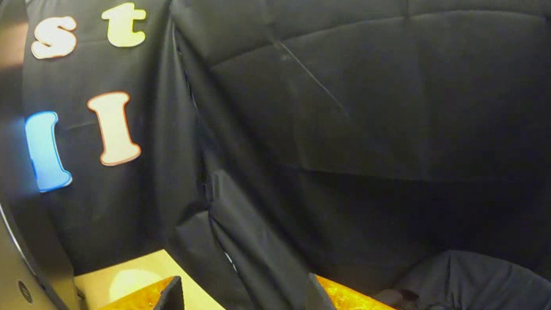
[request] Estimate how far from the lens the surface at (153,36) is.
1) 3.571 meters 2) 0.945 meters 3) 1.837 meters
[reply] 2
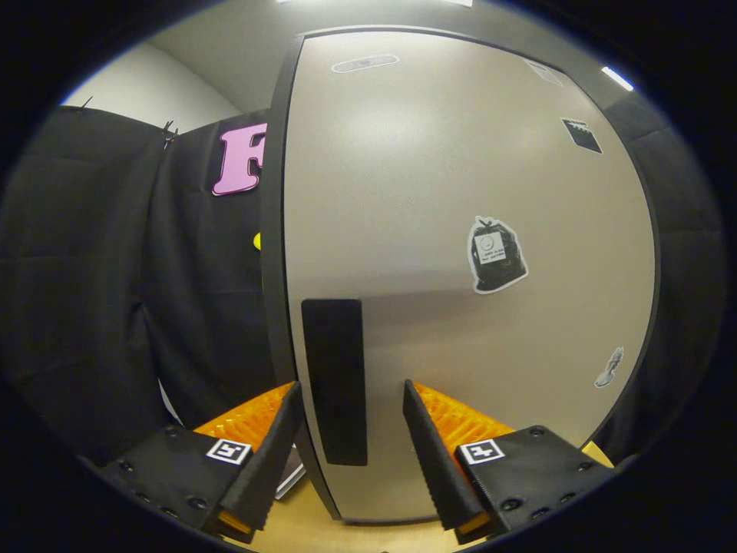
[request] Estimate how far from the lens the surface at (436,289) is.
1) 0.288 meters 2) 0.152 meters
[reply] 2
